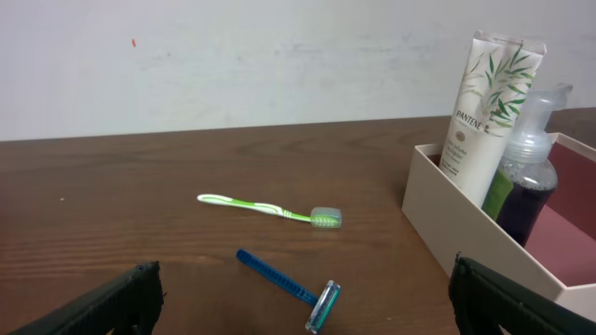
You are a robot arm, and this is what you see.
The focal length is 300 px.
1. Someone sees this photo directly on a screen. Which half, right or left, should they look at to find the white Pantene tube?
Right
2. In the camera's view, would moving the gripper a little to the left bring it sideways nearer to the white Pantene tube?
No
